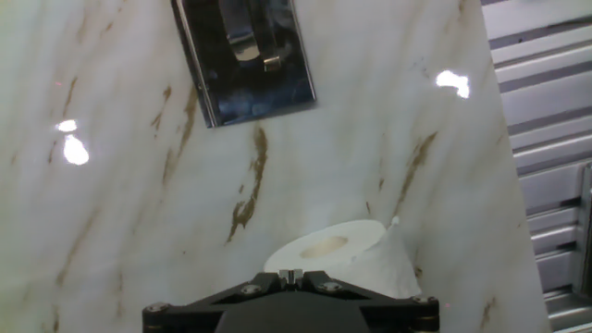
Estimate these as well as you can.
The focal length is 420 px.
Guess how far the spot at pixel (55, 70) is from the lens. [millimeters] 376
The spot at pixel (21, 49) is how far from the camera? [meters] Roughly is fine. 0.37
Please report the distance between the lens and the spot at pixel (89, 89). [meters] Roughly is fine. 0.38
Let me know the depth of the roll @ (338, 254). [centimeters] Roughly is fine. 31
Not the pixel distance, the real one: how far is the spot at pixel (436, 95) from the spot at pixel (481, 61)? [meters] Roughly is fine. 0.05
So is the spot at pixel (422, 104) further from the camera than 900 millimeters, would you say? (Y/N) N
